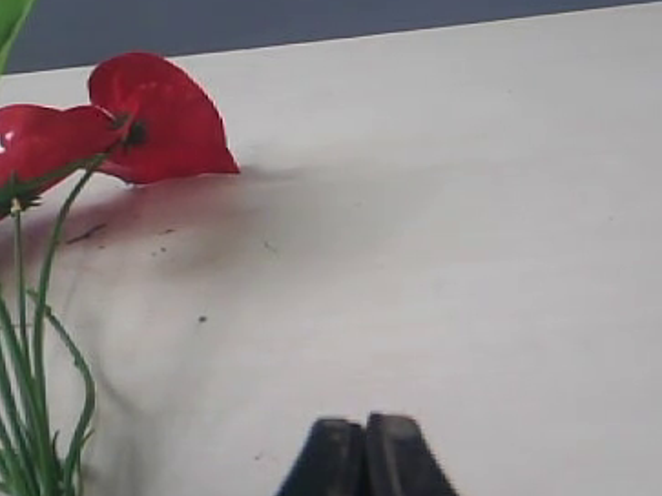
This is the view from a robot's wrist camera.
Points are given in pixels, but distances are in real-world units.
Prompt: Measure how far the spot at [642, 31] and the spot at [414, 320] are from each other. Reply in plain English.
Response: About 369 millimetres, straight-line.

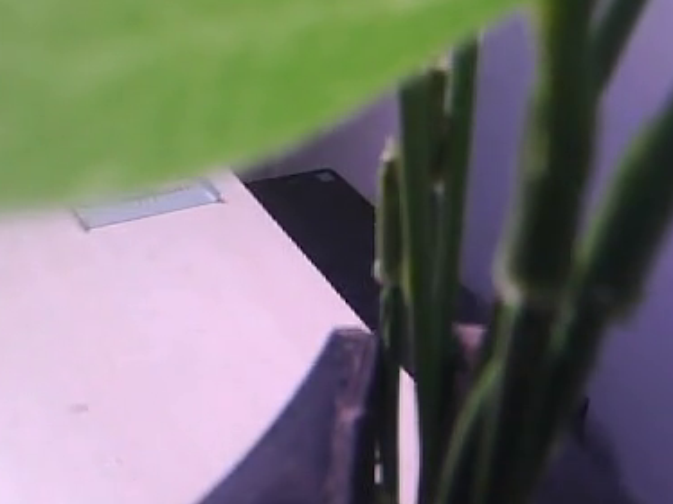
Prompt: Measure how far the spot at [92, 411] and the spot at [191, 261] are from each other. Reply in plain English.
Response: About 178 millimetres, straight-line.

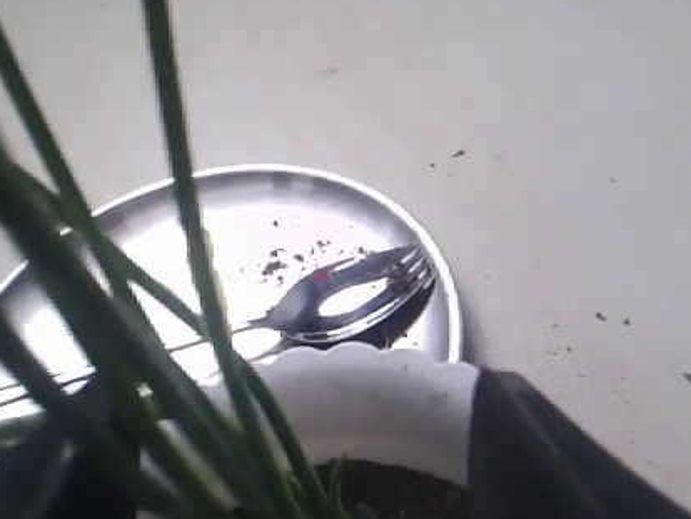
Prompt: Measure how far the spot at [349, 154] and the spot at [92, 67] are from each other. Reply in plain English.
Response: About 209 millimetres, straight-line.

